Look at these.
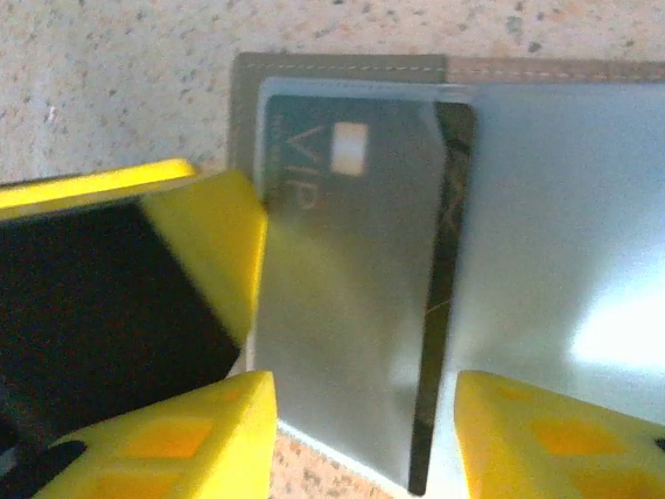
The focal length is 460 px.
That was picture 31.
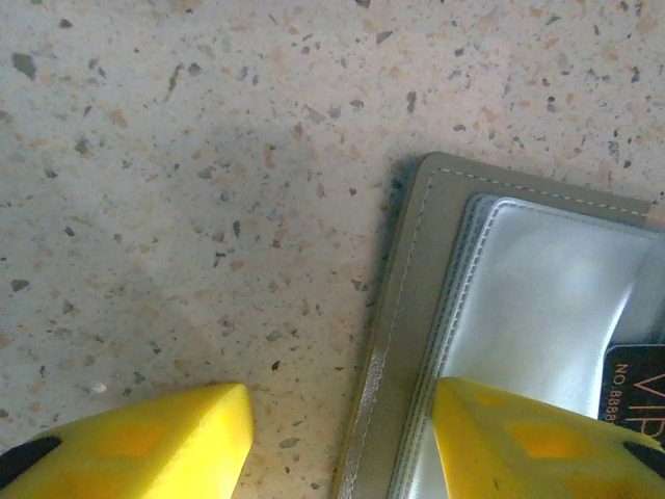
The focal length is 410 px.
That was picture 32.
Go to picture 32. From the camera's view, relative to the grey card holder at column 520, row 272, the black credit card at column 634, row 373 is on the right.
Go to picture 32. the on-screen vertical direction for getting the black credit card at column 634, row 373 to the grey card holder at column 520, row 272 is up
